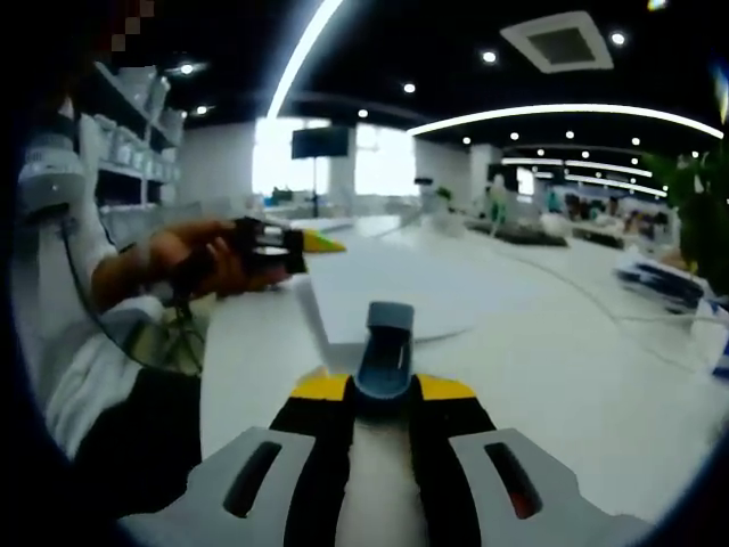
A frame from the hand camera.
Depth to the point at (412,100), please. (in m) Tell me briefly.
Around 3.91m.
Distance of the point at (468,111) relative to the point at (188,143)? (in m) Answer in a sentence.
I'd say 5.62m.
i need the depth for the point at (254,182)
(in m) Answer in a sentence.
That's 3.93m.
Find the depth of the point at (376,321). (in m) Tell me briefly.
0.11m or so.
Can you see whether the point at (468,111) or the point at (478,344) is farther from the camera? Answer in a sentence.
I think the point at (468,111).
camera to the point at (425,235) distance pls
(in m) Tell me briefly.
0.67m from the camera.
